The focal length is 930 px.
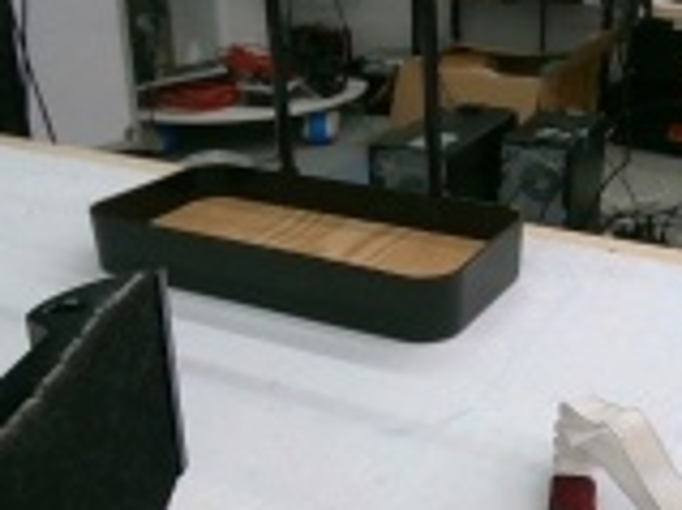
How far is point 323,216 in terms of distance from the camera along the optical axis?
0.50 metres

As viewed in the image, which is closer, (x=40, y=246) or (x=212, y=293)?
(x=212, y=293)

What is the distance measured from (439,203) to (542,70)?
2.33 m

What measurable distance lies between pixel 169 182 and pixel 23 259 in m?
0.08

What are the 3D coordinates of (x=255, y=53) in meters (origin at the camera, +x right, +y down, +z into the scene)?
(-0.278, -0.680, 3.227)

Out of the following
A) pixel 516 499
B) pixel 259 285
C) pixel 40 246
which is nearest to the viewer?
pixel 516 499

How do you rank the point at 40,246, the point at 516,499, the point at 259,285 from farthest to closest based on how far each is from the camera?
the point at 40,246 → the point at 259,285 → the point at 516,499

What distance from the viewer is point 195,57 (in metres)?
3.45

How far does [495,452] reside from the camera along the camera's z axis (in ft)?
1.00

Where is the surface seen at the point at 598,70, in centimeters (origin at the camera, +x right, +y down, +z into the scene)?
(80.4, -57.3, 284.2)

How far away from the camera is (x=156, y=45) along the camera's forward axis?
344.6cm

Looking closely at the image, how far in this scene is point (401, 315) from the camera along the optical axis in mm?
381

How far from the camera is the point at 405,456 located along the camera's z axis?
0.30 metres

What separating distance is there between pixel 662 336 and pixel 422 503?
0.488ft

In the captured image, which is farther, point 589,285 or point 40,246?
point 40,246

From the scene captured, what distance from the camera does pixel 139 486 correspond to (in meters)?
0.09

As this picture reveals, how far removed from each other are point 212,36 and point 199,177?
2.98 meters

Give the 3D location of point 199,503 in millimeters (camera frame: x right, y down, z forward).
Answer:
(-43, 77, 290)

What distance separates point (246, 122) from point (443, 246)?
2.81 meters

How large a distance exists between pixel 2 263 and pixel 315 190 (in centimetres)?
16.1

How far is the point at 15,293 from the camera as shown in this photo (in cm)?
45.3

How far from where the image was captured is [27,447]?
0.238ft

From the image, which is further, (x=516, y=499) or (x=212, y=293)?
(x=212, y=293)
